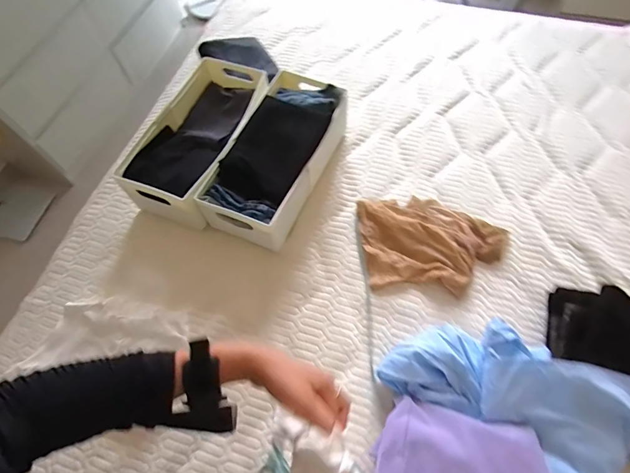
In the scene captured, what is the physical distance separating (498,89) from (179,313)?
109.9cm

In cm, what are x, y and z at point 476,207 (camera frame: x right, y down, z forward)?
(40.4, -7.3, 93.9)

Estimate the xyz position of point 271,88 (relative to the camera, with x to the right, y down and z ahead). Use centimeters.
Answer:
(-11.5, -39.3, 99.8)

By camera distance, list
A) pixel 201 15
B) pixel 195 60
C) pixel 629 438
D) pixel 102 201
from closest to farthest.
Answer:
pixel 629 438, pixel 102 201, pixel 195 60, pixel 201 15

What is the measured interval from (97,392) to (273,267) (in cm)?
57.6

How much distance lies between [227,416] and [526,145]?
1026 millimetres

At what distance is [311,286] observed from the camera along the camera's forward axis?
2.882 feet

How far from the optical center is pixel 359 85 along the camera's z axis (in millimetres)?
1169

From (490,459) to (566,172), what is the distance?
29.40 inches

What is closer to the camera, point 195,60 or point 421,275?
point 421,275

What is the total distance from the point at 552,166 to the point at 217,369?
100.3 centimetres

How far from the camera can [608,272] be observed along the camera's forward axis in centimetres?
85.1

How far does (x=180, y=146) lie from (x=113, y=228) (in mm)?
271

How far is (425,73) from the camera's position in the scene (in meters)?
1.179

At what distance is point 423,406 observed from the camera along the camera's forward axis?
0.693 metres

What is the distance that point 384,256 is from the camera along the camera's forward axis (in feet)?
2.862

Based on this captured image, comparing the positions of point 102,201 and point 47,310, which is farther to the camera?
point 102,201

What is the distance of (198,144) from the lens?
970 mm

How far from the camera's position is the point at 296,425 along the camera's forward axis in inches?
14.27

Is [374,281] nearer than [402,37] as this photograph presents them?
Yes

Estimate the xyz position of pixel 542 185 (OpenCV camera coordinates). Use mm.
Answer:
(589, -133, 971)

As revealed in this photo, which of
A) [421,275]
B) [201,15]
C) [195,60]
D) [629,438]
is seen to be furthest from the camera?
[201,15]

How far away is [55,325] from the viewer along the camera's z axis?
2.742 ft
